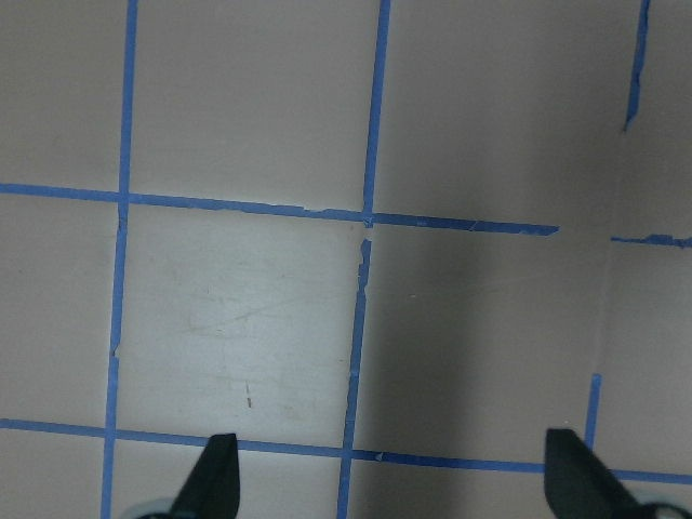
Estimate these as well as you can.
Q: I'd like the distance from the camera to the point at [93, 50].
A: approximately 0.473 meters
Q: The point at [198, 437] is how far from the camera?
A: approximately 0.505 meters
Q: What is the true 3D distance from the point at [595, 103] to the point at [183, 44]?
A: approximately 0.393 meters
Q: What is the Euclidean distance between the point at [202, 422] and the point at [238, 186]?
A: approximately 0.238 meters
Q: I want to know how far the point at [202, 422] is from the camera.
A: approximately 0.503 meters
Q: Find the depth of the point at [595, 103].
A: approximately 0.475 meters
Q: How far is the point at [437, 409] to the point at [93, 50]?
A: approximately 0.480 meters
